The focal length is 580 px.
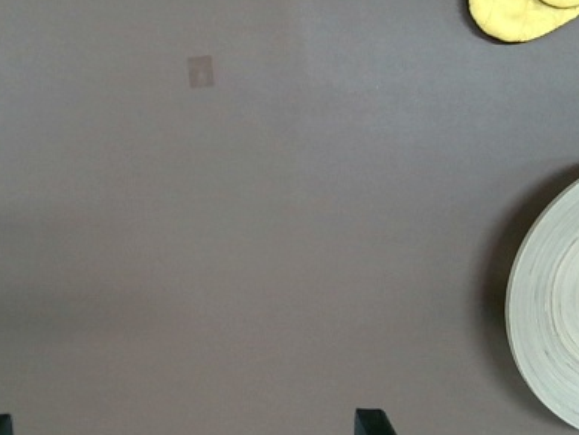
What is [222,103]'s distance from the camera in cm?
56.2

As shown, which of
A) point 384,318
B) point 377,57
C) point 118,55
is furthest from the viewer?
point 384,318

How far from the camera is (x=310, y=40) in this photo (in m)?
0.57

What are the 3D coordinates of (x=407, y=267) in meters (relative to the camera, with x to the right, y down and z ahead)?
(0.120, 0.051, 0.616)

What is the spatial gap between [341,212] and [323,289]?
0.270 feet

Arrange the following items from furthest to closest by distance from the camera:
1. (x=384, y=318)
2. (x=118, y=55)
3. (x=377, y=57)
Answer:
(x=384, y=318) → (x=377, y=57) → (x=118, y=55)

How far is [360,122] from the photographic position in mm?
586

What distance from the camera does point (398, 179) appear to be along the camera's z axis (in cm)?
60.0

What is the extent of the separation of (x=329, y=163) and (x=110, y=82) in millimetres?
230

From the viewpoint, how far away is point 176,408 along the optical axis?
601 mm

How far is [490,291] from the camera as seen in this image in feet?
2.08

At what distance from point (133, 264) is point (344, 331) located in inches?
9.06

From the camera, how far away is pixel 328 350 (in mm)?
616

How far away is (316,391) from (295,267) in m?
0.14

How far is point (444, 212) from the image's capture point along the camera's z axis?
0.61 m

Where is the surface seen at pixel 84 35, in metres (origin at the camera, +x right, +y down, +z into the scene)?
(-0.198, -0.176, 0.533)

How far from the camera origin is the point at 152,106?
0.55m

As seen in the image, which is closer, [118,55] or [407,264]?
[118,55]

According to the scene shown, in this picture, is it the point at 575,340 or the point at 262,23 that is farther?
the point at 575,340

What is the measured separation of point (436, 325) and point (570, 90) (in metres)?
0.28

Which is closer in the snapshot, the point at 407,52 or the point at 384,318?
the point at 407,52

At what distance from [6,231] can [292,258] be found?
28.9 cm

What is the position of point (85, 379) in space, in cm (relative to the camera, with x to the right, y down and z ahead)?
(-21.2, 16.8, 58.3)
